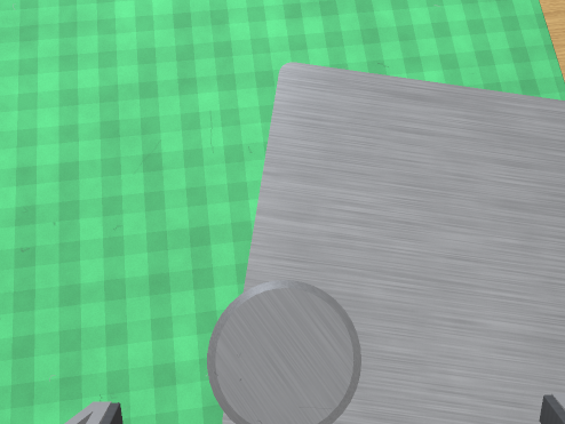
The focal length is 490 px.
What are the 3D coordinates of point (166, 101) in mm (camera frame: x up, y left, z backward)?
(84, 87, -373)

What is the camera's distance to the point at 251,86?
37.8cm

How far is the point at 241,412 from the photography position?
0.664 ft

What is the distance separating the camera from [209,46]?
38.6 cm

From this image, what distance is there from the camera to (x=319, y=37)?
39.0 cm

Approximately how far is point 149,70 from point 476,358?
0.31 meters

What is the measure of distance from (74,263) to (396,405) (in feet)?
0.77

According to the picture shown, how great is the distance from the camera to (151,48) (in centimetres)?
38.5

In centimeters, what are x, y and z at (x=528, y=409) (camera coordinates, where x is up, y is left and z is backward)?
(-12.9, -16.1, -31.9)

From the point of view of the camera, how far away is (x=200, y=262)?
0.34m

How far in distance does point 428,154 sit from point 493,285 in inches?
4.09

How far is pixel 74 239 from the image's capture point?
0.34 m

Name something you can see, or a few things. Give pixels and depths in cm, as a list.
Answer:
- can (284, 360): 20.8 cm

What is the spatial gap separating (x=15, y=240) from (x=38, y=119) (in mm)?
91

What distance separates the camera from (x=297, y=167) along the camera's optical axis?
360 mm
